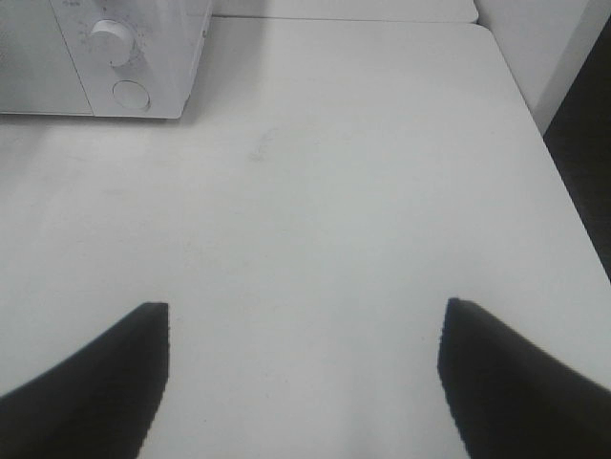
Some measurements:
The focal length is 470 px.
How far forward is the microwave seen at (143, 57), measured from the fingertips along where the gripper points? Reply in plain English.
Something like 0.379m.

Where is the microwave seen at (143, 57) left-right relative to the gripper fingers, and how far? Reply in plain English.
Looks like 0.146m to the left.

